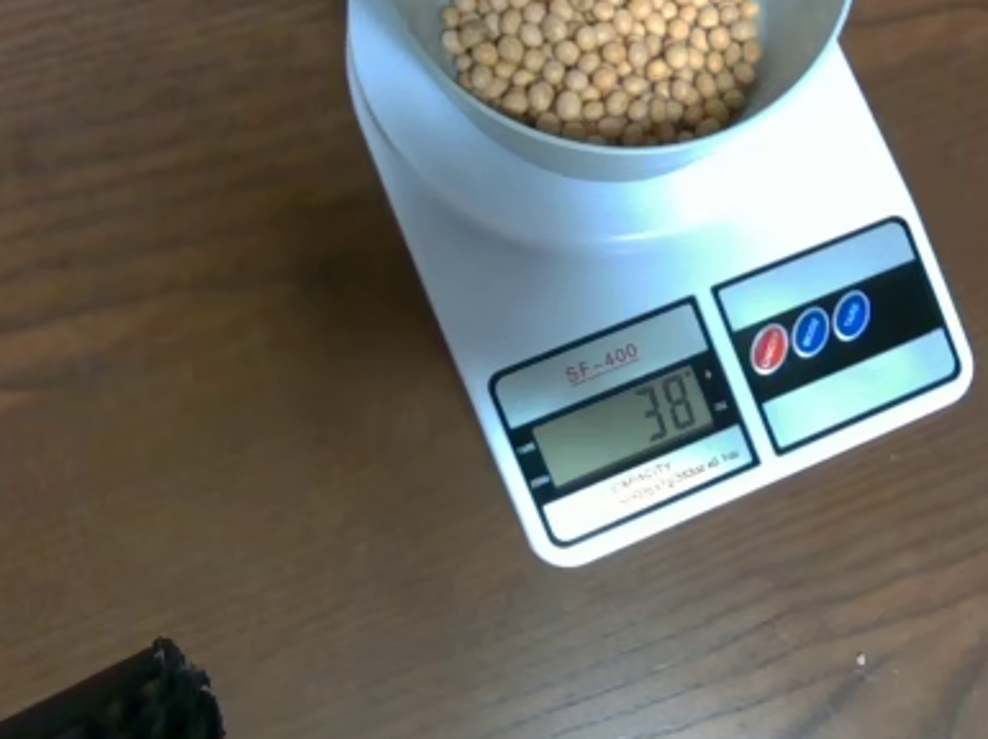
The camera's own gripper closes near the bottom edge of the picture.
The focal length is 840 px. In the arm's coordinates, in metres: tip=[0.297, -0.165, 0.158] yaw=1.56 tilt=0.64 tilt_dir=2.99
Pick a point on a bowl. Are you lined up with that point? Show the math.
Bowl: pixel (794, 42)
Where the gripper would land if it went straight down: (552, 615)
Error right in the picture ≈ 0.060 m
Error up in the picture ≈ 0.156 m
Picture right, in the arm's axes = (cos(yaw), sin(yaw)) = (cos(1.56), sin(1.56)) = (0.011, 1.000)
Picture up, in the arm's axes = (-sin(yaw), cos(yaw)) = (-1.000, 0.011)
Move = error right * picture right + error up * picture up = 0.060 * (0.011, 1.000) + 0.156 * (-1.000, 0.011) = (-0.155, 0.062) m
New position = tip + move = (0.297, -0.165) + (-0.155, 0.062) = (0.142, -0.103) m
Distance to move = sqrt((-0.155)^2 + 0.062^2) = 0.167 m
Lined up (within 0.02 m)? 0.167 >= 0.02, so no
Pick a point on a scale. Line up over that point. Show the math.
Scale: pixel (696, 314)
Where the gripper would land if it went straight down: (552, 615)
Error right in the picture ≈ 0.041 m
Error up in the picture ≈ 0.090 m
Picture right, in the arm's axes = (cos(yaw), sin(yaw)) = (cos(1.56), sin(1.56)) = (0.011, 1.000)
Picture up, in the arm's axes = (-sin(yaw), cos(yaw)) = (-1.000, 0.011)
Move = error right * picture right + error up * picture up = 0.041 * (0.011, 1.000) + 0.090 * (-1.000, 0.011) = (-0.090, 0.042) m
New position = tip + move = (0.297, -0.165) + (-0.090, 0.042) = (0.207, -0.123) m
Distance to move = sqrt((-0.090)^2 + 0.042^2) = 0.099 m
Lined up before the move (within 0.02 m)? 0.099 >= 0.02, so no
